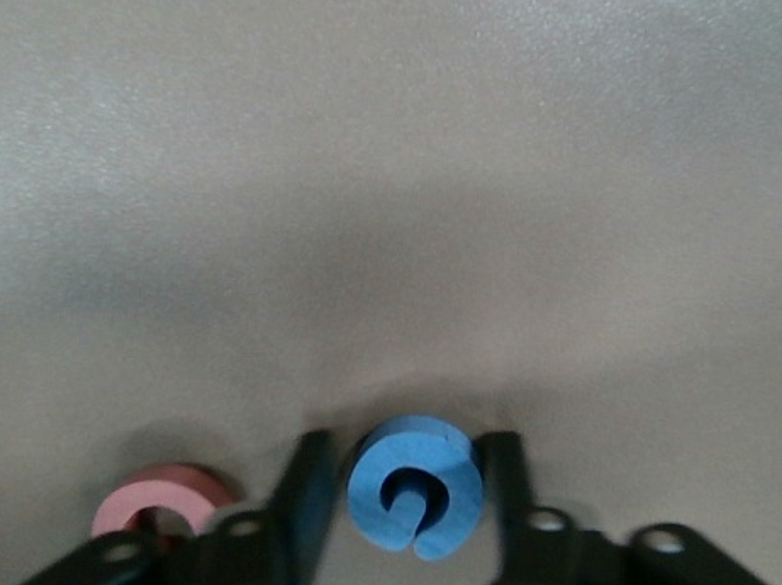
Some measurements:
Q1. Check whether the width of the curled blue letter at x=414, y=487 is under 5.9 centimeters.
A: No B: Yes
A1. B: Yes

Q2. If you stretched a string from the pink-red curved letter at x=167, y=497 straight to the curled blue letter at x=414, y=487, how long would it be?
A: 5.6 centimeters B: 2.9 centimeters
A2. A: 5.6 centimeters

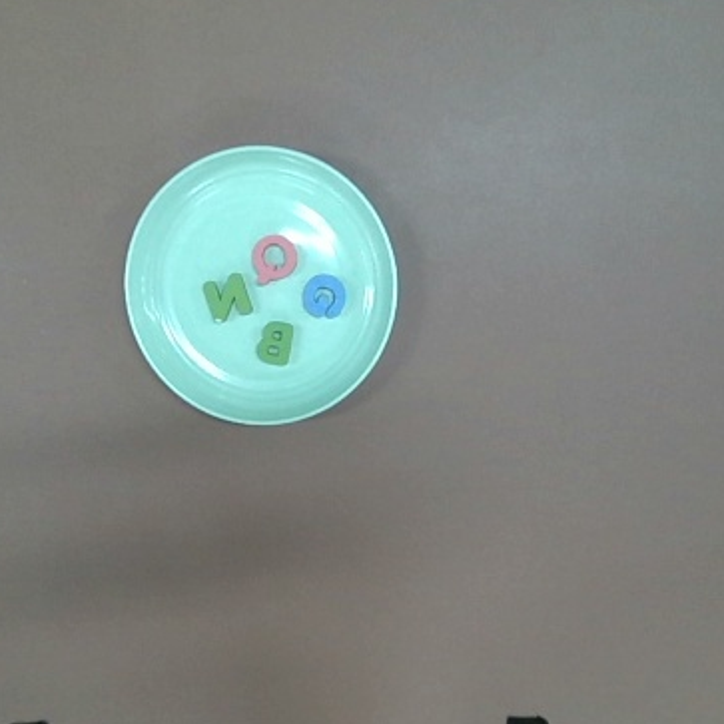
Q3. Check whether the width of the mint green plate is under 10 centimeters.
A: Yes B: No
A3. B: No

